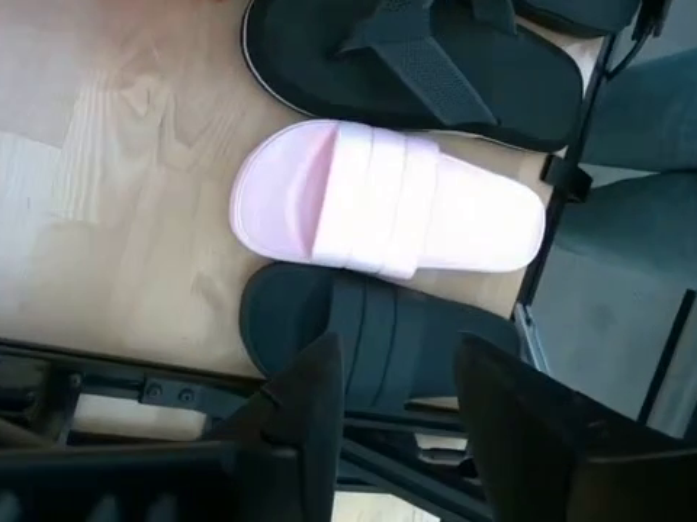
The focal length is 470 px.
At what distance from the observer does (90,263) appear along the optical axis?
293 mm

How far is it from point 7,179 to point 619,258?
810 mm

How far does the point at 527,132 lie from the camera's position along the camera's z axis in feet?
1.204

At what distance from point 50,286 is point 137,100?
0.410ft

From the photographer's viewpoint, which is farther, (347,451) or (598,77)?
(598,77)

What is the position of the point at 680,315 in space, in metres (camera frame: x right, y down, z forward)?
(1.237, 0.203, 1.711)

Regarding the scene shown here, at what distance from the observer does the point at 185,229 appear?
0.311m

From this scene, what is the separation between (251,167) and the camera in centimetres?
30.0

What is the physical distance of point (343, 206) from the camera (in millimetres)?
297

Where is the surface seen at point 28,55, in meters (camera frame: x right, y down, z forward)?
(-0.178, -0.115, 0.263)

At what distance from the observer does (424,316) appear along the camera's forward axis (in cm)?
32.6

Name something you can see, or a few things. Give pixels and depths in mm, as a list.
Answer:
- pink slide (388, 203): 303 mm

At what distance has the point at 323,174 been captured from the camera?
305 millimetres

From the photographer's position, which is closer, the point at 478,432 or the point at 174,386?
the point at 478,432

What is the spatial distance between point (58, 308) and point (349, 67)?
240 millimetres

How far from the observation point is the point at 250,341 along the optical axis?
1.033 ft

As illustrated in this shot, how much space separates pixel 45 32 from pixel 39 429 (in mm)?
220
